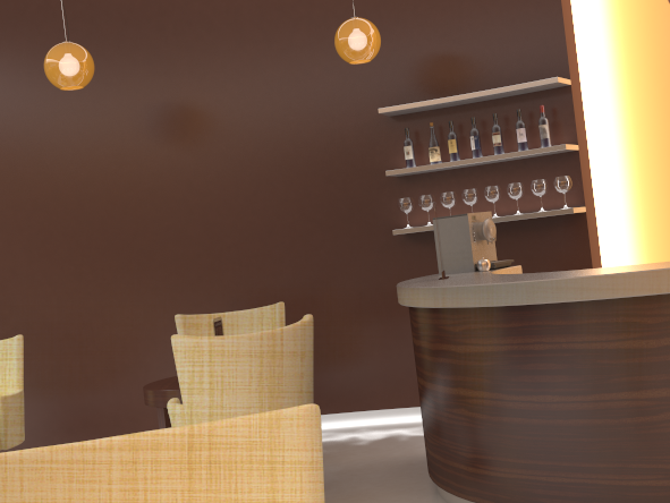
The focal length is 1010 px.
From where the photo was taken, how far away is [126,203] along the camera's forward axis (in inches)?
303

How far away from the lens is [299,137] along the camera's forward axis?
753 centimetres

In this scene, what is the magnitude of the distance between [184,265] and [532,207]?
265 centimetres

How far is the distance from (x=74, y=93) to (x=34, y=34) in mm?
533

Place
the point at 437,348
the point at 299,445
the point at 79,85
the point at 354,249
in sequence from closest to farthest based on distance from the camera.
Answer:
the point at 299,445
the point at 437,348
the point at 79,85
the point at 354,249

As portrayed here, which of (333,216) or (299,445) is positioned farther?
(333,216)

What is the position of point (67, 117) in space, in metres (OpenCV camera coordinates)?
(-2.02, -1.02, 7.71)

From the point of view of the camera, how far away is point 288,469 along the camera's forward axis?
6.83ft

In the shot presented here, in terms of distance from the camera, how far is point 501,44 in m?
6.97

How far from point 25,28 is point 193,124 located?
57.1 inches

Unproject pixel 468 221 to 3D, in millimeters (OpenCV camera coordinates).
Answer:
(774, -174, 5778)

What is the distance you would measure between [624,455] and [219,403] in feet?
6.04

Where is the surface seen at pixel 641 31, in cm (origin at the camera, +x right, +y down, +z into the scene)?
(222, -160, 718)

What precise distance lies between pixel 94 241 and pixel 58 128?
2.95 feet

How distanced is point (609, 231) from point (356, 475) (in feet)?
9.56

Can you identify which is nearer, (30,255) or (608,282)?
(608,282)

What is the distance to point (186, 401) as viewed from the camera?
4.76 m

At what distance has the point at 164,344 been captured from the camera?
7698 millimetres

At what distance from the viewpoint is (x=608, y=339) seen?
4.03 metres

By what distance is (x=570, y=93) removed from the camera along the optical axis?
22.1 ft

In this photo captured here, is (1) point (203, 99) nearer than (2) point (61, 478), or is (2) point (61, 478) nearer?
(2) point (61, 478)

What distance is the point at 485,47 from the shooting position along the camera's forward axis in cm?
703

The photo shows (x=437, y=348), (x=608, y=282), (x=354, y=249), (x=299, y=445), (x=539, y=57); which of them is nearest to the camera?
(x=299, y=445)
